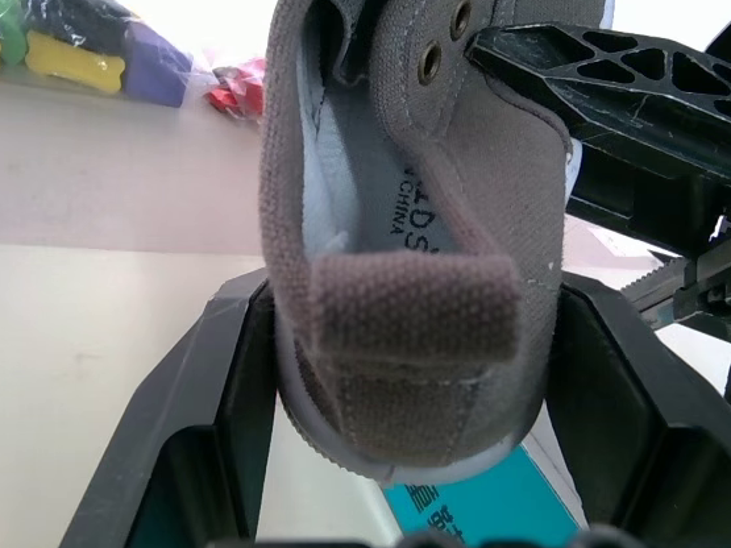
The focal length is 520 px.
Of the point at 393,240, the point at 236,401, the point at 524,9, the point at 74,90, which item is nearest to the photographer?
the point at 236,401

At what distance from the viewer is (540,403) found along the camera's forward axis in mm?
85

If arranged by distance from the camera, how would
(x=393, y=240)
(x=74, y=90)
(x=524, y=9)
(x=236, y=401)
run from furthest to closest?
1. (x=74, y=90)
2. (x=524, y=9)
3. (x=393, y=240)
4. (x=236, y=401)

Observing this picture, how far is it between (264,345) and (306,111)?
3.6 cm

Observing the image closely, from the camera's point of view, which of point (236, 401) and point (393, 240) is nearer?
point (236, 401)

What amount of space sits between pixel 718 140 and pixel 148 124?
0.42m

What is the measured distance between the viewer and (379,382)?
6.6 centimetres

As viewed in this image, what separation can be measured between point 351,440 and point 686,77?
99 mm

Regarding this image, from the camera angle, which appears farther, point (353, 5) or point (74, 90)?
point (74, 90)

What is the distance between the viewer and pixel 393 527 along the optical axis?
255mm

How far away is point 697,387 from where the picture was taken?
2.61 inches

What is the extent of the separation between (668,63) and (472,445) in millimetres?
83

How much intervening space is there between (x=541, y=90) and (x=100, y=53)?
404mm

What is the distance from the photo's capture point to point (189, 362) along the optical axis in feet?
0.23

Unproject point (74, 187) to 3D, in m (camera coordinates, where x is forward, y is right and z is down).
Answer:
(0.328, -0.186, -0.055)

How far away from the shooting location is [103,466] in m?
0.06

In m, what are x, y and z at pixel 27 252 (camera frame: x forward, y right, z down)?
(0.275, -0.182, -0.012)

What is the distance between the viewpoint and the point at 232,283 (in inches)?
3.51

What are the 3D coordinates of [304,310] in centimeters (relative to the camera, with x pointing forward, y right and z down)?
(6.4, -0.7, 0.4)

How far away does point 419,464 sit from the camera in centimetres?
7.4

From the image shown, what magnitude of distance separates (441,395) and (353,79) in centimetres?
5.2

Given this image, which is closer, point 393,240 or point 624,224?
point 393,240

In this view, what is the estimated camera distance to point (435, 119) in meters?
0.09
